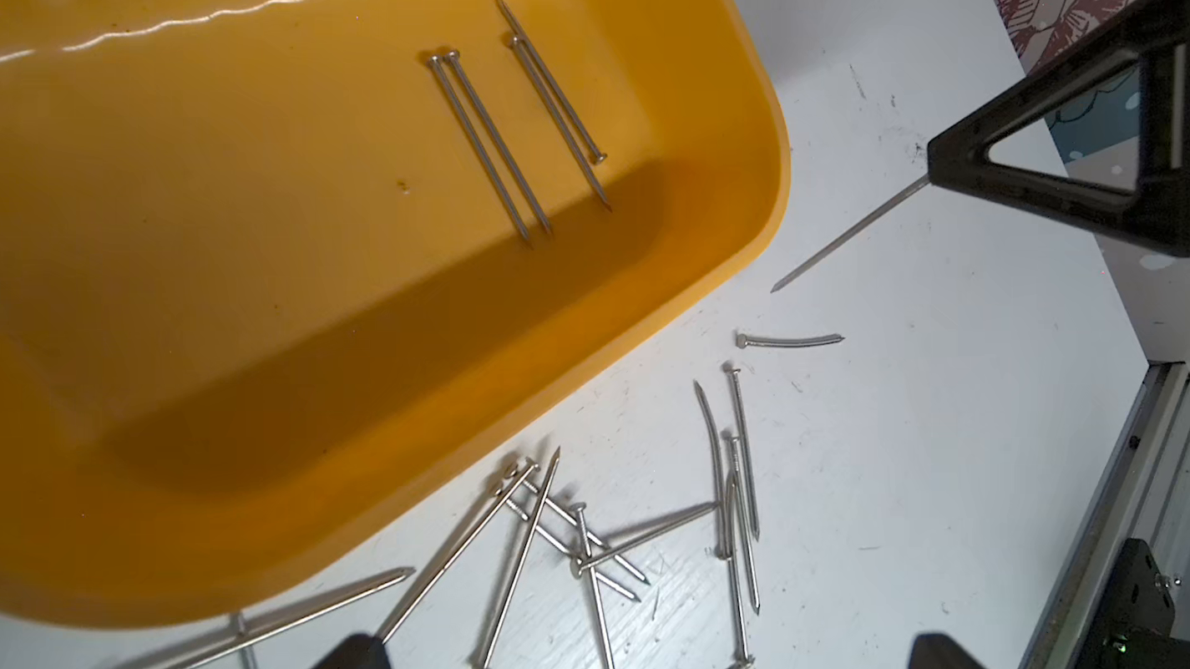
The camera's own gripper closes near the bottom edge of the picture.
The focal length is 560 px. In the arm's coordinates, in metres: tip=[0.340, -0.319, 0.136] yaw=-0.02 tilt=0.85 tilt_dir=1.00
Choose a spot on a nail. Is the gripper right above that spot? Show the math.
Nail: at (438, 70)
Going straight down, the gripper lands at: (476, 566)
Error right in the picture ≈ -0.028 m
Error up in the picture ≈ 0.168 m
Picture right, in the arm's axes = (cos(yaw), sin(yaw)) = (cos(-0.02), sin(-0.02)) = (1.000, -0.020)
Picture up, in the arm's axes = (-sin(yaw), cos(yaw)) = (0.020, 1.000)
Move = error right × picture right + error up × picture up = -0.028 × (1.000, -0.020) + 0.168 × (0.020, 1.000) = (-0.025, 0.169) m
New position = tip + move = (0.340, -0.319) + (-0.025, 0.169) = (0.315, -0.150) m
Length of the move = √((-0.025)² + 0.169²) = 0.171 m
Lined up (within 0.02 m)? 0.171 ≥ 0.02, so no
